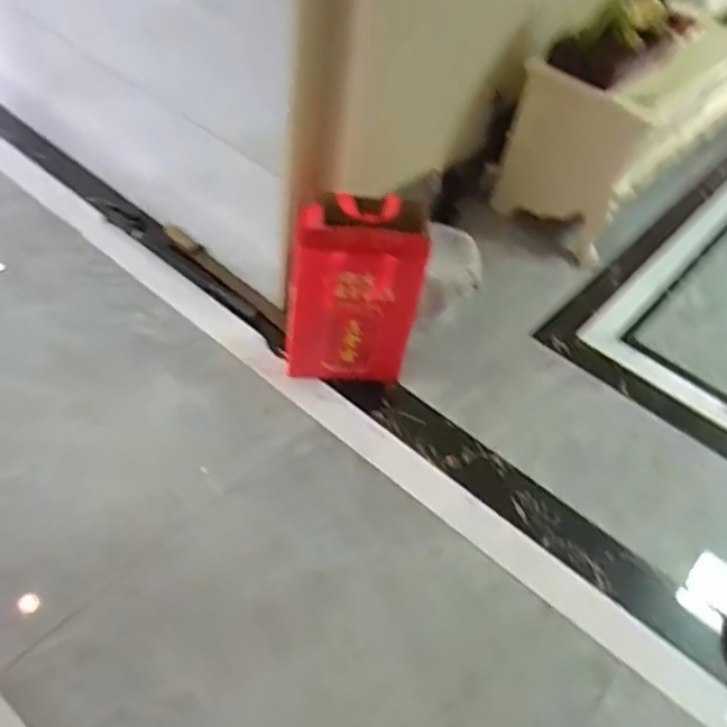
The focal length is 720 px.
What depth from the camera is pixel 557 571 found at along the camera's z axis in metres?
1.523

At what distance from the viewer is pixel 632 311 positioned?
2255 mm

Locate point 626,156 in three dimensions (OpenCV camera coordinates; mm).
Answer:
(822, -646, 2250)

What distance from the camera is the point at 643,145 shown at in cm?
224.1

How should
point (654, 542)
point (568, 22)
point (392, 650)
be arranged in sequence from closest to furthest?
point (392, 650), point (654, 542), point (568, 22)

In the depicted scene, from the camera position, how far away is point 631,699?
4.498 ft

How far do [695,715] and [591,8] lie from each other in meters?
2.091

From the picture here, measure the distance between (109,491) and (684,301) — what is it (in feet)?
5.981

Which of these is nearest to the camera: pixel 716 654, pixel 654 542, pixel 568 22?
pixel 716 654

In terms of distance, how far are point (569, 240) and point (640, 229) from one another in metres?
0.509

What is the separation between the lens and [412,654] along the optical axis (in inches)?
53.47

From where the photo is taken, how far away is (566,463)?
1.782 m

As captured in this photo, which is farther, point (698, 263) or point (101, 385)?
point (698, 263)

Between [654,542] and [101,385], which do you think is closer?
[654,542]

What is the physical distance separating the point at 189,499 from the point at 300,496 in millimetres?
328

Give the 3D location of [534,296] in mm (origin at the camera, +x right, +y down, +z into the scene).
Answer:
(533, -208, 2247)

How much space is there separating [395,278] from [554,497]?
0.652m

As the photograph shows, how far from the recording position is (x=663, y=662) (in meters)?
1.426

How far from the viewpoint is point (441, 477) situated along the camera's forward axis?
1.645 meters

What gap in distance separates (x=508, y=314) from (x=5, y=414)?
53.56 inches

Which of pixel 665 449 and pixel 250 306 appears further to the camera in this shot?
pixel 250 306

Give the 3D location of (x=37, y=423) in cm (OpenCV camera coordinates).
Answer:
(-76.1, 14.0, 168.3)

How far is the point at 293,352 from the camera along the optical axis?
1.788 m
